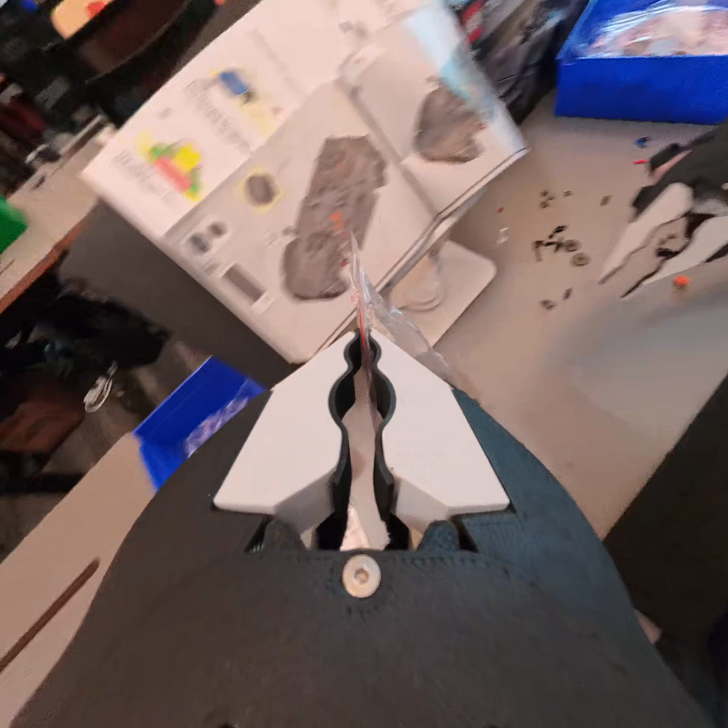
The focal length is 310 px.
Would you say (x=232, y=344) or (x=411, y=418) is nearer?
(x=411, y=418)

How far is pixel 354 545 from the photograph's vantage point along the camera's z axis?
0.44 metres

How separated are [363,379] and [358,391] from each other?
0.02 m

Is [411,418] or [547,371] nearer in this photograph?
[411,418]

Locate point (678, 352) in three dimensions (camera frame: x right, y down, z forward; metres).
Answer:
(0.426, -0.016, 0.414)

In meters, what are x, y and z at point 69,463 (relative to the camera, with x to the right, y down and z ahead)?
(-1.600, 0.543, 1.659)

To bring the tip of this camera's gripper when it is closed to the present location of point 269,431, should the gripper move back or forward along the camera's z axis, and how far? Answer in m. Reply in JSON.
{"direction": "back", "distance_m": 0.071}

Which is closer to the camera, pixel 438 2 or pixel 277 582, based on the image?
pixel 277 582

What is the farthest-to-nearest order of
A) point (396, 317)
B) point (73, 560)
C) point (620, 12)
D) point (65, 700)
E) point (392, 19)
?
point (620, 12) > point (73, 560) > point (392, 19) > point (396, 317) > point (65, 700)

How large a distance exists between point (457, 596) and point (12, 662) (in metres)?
0.87

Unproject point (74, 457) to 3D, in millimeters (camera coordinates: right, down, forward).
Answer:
(-1581, 510, 1666)

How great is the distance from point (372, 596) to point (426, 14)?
1.739 ft

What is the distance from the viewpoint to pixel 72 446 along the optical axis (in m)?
1.70

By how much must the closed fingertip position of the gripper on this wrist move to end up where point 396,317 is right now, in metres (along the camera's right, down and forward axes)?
(0.018, -0.010, 0.016)

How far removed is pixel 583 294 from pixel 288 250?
0.45 meters

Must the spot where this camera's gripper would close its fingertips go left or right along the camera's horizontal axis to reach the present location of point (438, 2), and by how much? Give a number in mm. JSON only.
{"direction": "right", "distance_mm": 88}

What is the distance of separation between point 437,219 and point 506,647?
0.41 m

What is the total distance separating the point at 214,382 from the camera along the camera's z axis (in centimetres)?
55.0

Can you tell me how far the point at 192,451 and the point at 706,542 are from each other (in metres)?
0.71

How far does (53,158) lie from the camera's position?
59.54 inches

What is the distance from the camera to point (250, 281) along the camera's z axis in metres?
0.34

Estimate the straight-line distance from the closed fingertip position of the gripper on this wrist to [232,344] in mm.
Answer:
270

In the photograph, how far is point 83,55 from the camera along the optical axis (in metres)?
0.68

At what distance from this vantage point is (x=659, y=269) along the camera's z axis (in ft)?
1.01

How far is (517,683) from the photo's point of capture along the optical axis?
39mm

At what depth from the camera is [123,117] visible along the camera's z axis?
2.595 feet

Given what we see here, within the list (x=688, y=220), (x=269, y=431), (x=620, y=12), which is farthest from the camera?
(x=620, y=12)
